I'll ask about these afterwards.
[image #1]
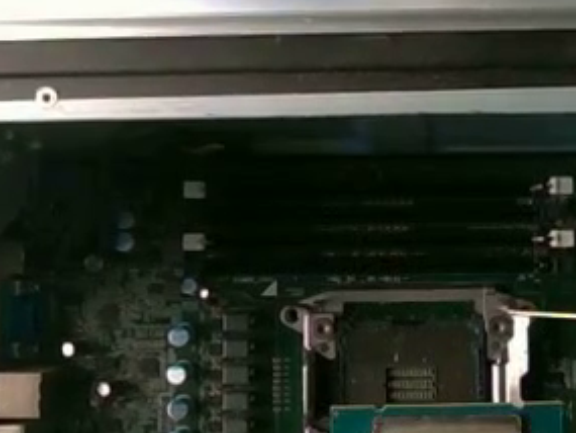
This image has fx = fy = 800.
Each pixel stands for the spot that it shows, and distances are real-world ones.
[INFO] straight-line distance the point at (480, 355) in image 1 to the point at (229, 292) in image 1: 104 mm.
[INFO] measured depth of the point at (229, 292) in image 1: 331 mm.
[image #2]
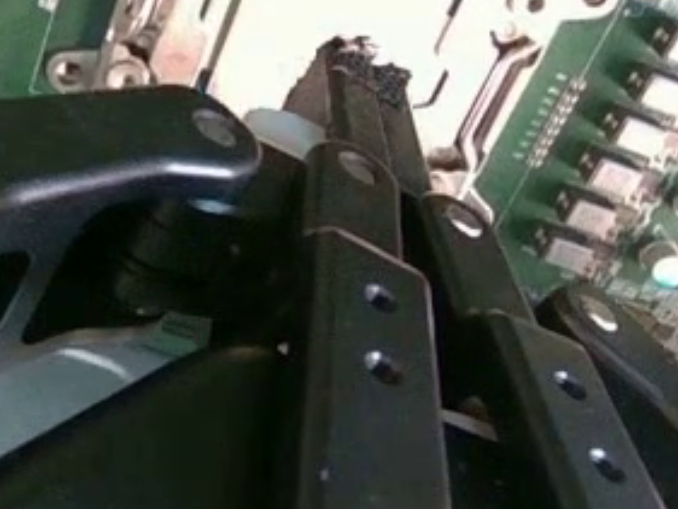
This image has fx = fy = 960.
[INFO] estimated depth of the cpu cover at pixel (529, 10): 187 mm.
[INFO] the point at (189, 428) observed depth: 78 mm.
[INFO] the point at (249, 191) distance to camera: 113 mm.
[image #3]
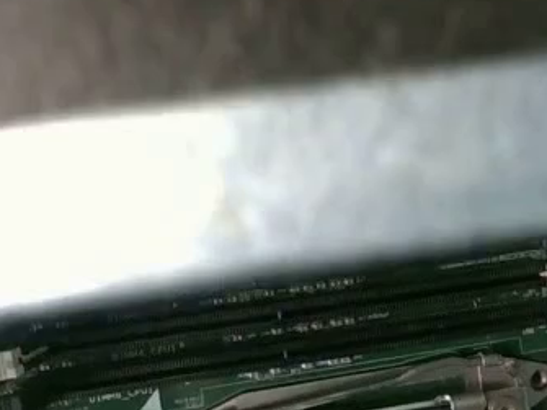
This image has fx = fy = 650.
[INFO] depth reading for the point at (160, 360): 166 mm.
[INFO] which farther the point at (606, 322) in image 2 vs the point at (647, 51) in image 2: The point at (647, 51) in image 2.
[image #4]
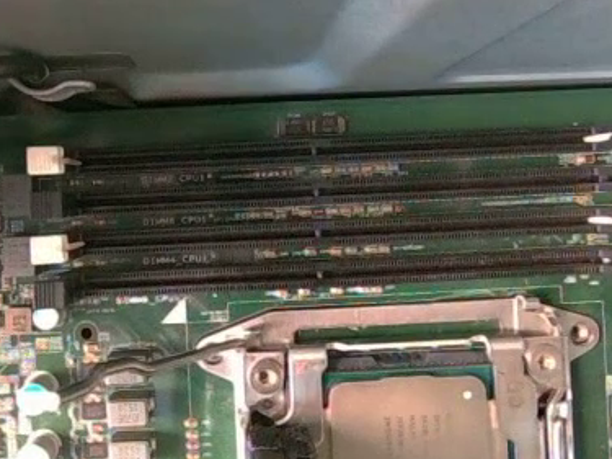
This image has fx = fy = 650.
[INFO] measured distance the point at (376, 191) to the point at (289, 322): 39 mm.
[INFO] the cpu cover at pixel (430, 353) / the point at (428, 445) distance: 22 mm.
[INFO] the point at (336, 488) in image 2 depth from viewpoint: 70 mm.
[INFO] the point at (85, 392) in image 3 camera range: 167 mm.
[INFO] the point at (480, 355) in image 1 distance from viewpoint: 311 mm.
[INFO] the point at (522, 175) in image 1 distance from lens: 312 mm.
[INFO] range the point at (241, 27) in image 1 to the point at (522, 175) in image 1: 138 mm.
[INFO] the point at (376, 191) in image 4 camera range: 166 mm.
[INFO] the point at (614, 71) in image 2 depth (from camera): 201 mm.
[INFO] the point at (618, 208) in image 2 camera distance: 218 mm.
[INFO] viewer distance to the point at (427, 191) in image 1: 319 mm.
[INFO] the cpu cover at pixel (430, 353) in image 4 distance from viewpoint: 167 mm.
